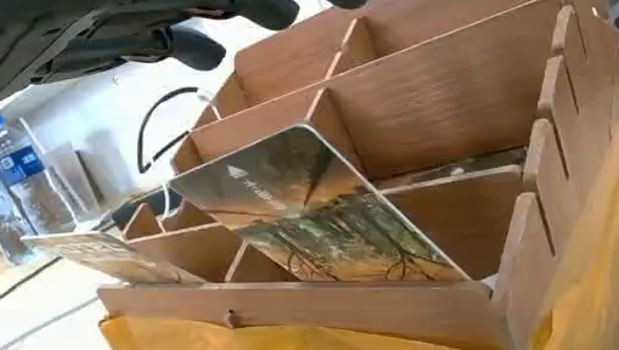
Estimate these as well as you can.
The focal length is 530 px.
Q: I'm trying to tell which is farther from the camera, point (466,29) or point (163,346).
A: point (163,346)
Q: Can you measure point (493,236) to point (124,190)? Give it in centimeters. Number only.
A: 91.1
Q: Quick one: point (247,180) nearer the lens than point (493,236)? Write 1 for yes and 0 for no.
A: 1
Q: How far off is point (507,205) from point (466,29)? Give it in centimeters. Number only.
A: 8.1
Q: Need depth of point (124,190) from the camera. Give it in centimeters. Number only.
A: 96.5
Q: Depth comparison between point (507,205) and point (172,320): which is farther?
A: point (172,320)
